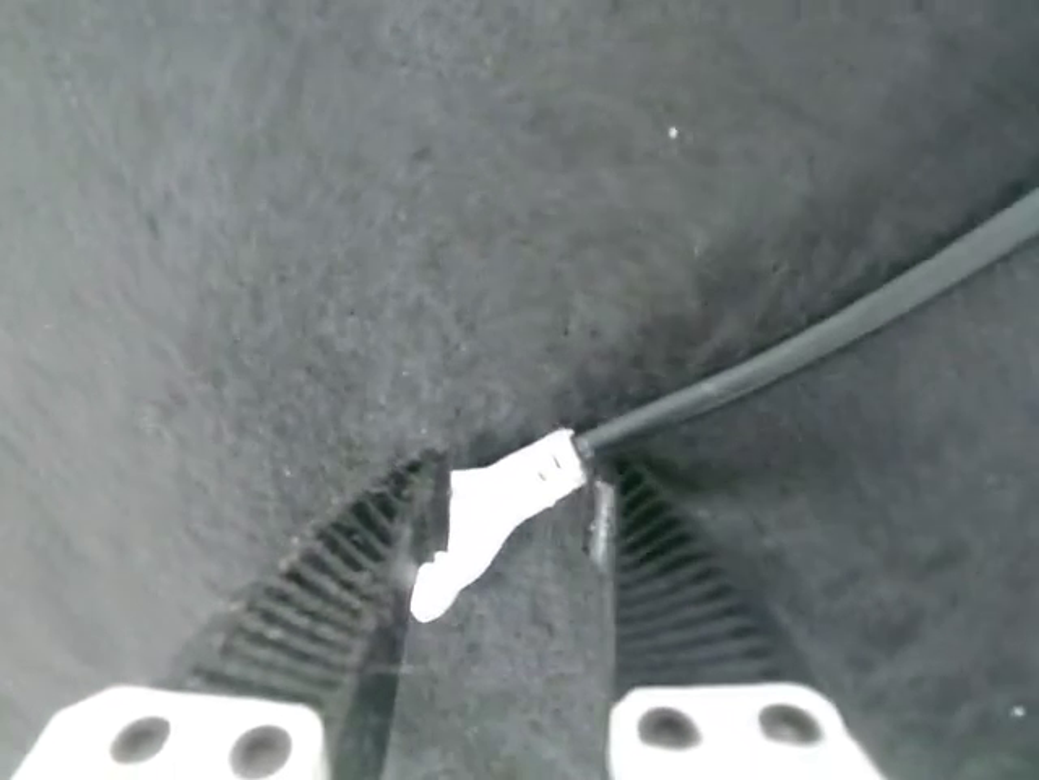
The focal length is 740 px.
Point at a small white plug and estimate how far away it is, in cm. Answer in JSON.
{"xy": [495, 527], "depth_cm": 11.6}
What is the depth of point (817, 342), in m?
0.09
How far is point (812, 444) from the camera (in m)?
0.10
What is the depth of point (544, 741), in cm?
13.3
